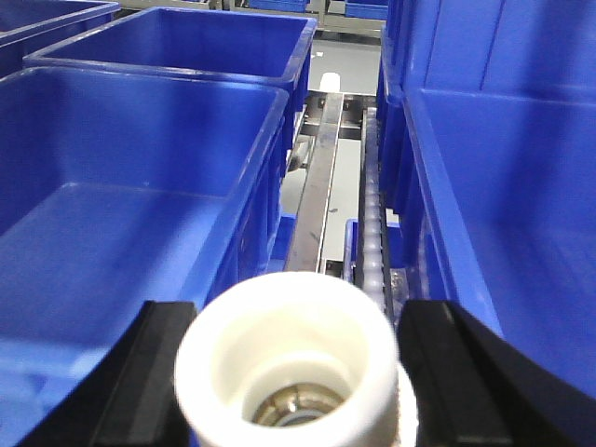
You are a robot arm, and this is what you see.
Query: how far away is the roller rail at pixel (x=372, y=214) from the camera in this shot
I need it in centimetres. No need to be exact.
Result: around 59 cm
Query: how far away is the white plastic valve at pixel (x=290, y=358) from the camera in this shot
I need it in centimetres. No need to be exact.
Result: around 11 cm
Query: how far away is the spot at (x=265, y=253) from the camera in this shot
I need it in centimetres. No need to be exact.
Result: around 53 cm
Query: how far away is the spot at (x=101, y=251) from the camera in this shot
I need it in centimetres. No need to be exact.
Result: around 53 cm
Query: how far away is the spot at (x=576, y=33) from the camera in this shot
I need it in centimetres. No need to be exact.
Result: around 50 cm
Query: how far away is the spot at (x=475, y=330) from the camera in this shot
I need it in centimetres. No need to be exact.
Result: around 10 cm
